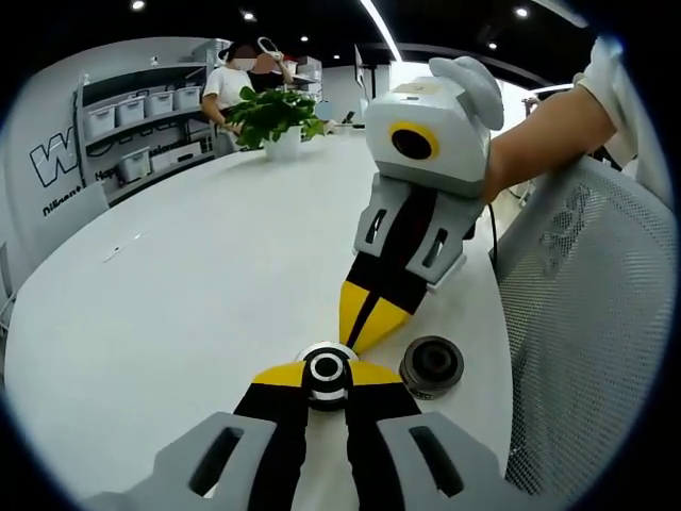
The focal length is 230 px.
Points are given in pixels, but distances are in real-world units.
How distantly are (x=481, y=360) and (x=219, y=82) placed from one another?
1883mm

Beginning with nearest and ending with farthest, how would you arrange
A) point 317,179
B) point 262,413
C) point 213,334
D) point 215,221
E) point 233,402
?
point 262,413, point 233,402, point 213,334, point 215,221, point 317,179

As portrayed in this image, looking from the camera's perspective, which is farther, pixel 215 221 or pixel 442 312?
pixel 215 221

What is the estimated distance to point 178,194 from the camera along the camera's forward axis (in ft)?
1.75

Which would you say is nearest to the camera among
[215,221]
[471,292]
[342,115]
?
[471,292]

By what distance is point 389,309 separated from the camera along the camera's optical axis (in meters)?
0.13

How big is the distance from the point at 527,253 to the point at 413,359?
19.6cm

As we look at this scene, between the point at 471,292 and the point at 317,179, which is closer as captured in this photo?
the point at 471,292

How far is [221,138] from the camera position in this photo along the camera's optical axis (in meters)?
1.91

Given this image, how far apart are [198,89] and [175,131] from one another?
662 millimetres

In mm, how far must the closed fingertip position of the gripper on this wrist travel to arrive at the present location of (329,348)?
19

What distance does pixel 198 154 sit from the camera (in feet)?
6.23

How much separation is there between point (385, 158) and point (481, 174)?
6.1cm

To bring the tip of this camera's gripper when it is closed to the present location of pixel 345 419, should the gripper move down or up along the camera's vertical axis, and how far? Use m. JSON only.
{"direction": "down", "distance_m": 0.036}

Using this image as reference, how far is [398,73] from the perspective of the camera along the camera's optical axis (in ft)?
11.99

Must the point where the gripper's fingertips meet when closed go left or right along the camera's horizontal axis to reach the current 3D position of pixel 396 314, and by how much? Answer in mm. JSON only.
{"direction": "right", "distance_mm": 32}

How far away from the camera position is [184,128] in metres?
1.87

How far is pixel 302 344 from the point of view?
0.517ft

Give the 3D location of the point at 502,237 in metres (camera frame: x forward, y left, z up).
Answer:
(0.250, -0.231, 0.031)

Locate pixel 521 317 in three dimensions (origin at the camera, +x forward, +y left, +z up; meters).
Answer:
(0.161, -0.183, -0.057)

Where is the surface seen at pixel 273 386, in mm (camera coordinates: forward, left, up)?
(81, 26, -53)

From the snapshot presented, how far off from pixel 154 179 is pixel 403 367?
2503 mm

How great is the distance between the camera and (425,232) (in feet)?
0.48

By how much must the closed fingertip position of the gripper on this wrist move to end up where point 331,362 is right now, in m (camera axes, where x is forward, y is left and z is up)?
(0.009, 0.006, -0.002)

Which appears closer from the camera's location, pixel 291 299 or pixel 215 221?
pixel 291 299

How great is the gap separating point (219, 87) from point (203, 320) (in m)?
1.72

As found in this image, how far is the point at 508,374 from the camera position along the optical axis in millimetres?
119
